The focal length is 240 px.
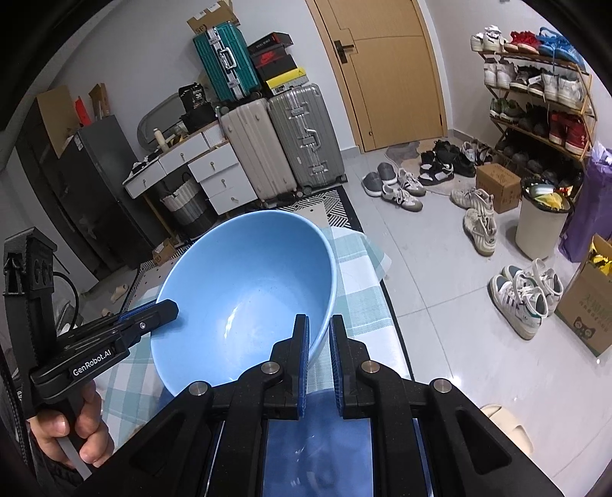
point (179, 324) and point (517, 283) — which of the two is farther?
point (517, 283)

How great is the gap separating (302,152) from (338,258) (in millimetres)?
1345

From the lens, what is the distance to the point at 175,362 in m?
0.161

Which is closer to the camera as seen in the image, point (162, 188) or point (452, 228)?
point (452, 228)

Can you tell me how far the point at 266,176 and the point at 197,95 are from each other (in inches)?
34.15

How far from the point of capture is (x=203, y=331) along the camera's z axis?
0.690 feet

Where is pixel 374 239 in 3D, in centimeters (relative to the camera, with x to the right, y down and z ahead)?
(31.1, -12.3, 123.4)

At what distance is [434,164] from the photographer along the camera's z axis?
1.393 metres

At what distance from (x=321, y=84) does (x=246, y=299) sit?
222.9cm

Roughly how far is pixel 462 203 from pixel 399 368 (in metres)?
1.234

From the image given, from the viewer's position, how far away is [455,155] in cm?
138.8

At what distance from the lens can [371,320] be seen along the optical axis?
0.366 metres

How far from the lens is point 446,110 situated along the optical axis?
186.1 cm

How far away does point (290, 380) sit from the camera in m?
0.074

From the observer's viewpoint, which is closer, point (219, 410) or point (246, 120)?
point (219, 410)

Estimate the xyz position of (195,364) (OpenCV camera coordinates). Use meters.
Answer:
(-0.108, 0.090, 0.175)

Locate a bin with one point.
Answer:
[540,221]

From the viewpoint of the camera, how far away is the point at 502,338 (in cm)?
64.7
